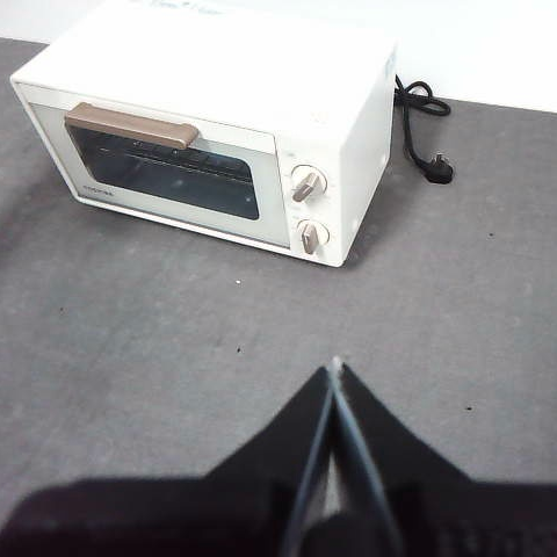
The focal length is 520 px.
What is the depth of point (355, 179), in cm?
55.4
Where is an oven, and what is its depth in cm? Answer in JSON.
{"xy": [223, 80], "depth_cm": 52.0}
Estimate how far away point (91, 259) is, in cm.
64.3
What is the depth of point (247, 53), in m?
0.552
